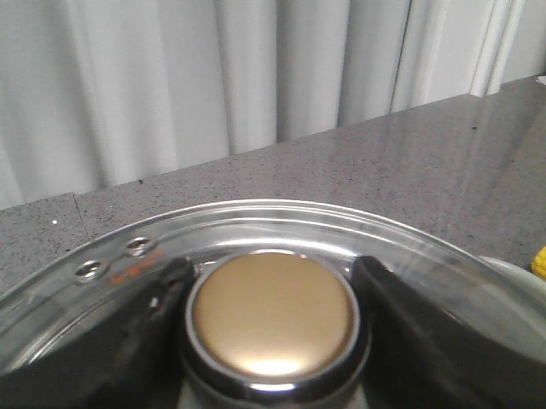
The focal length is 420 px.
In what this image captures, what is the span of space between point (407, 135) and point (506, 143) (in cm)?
13.8

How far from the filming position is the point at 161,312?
8.4cm

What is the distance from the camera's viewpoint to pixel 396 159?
1.861ft

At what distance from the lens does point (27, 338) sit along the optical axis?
17.3cm

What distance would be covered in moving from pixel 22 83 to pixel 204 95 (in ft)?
0.61

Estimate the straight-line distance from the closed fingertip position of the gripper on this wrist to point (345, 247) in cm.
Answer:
11.1

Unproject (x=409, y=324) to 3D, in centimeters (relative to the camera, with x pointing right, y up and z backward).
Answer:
(2.5, -2.5, -7.8)

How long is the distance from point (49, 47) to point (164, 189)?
0.18 metres

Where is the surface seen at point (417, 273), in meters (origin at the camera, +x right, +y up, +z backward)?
(0.071, -0.042, -0.208)

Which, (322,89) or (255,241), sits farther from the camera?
(322,89)

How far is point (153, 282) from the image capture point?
3.74 inches

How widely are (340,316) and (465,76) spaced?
772 millimetres

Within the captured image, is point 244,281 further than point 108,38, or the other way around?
point 108,38

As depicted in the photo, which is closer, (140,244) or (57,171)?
(140,244)

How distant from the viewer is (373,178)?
52.6cm

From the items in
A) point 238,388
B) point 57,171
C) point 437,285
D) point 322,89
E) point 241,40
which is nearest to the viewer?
point 238,388

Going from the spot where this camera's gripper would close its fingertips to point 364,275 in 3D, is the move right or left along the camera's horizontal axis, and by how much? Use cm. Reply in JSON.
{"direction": "right", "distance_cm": 2.2}

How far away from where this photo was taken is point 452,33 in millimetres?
686

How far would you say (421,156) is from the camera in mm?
578

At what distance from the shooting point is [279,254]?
108mm

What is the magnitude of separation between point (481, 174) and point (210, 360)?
21.13 inches

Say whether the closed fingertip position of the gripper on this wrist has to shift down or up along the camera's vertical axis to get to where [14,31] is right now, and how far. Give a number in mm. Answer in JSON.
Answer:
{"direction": "up", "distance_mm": 177}

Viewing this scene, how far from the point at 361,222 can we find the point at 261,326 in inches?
5.65

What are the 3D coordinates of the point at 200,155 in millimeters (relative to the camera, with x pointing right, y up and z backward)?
(-96, 42, -548)

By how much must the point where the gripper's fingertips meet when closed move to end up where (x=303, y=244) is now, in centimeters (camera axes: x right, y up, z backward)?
(1.6, 0.3, -10.8)

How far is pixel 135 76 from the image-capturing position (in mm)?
459

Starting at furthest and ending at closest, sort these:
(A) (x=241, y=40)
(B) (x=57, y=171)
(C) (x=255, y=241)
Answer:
(A) (x=241, y=40) > (B) (x=57, y=171) > (C) (x=255, y=241)
